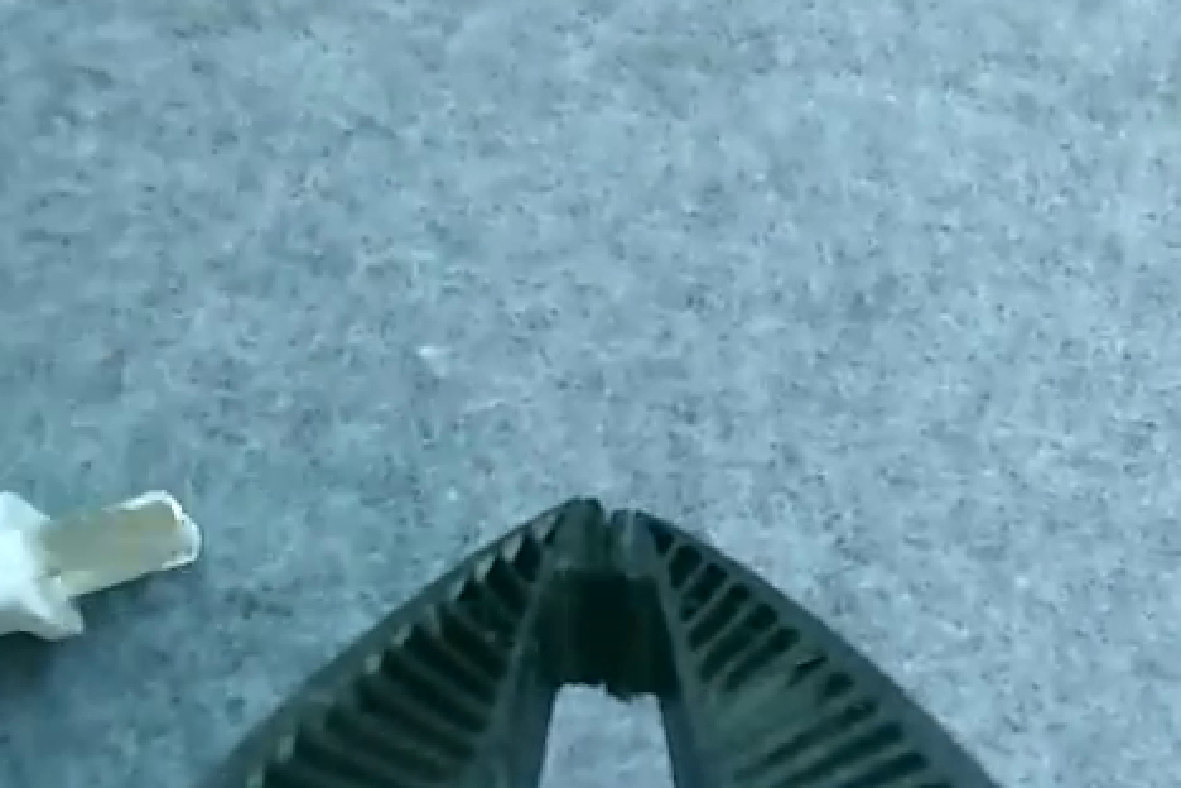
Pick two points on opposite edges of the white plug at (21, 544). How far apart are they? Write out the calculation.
Physical span ≈ 1.7 cm
Edges: (14, 492), (35, 635)
Span in pixels = √((35 - 14)² + (635 - 492)²) = 145 px
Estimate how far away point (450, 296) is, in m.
0.159
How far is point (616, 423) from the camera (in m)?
0.158
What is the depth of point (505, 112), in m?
0.170
